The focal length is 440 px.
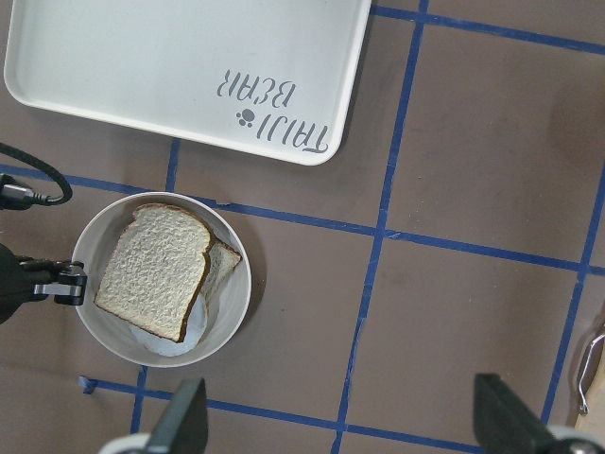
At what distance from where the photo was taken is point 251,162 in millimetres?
495

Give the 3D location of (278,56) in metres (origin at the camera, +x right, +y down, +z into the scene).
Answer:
(-0.033, -0.185, 0.481)

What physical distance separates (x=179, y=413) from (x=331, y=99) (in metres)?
0.416

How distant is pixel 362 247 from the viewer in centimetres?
50.3

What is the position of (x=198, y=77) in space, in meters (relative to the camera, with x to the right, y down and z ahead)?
(-0.121, -0.163, 0.485)

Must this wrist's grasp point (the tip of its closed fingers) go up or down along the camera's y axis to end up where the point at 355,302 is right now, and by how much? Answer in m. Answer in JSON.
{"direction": "down", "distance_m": 0.031}

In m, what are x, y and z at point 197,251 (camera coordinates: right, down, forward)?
(-0.122, 0.030, 0.481)

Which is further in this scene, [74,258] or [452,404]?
[452,404]

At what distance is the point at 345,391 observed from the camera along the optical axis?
1.709 ft

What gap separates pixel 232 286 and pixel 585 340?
0.416 metres

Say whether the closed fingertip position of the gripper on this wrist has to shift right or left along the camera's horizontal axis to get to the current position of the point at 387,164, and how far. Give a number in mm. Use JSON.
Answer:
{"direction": "right", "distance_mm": 78}

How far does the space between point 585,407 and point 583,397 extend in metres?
0.011

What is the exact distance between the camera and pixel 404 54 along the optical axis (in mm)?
480

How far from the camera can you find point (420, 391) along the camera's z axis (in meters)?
0.519

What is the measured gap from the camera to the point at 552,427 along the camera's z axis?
1.709 feet

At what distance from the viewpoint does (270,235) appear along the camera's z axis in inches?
19.81

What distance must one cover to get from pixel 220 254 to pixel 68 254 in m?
0.186

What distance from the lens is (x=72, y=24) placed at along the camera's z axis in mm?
482

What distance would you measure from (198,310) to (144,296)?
0.200 feet

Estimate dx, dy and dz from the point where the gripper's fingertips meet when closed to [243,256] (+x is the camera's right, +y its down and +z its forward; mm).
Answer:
(-82, -24, 321)

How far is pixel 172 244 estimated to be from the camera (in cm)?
48.4

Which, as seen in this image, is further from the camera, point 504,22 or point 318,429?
point 318,429

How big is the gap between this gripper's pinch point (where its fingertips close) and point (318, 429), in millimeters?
412

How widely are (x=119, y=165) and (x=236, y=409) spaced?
0.318 meters
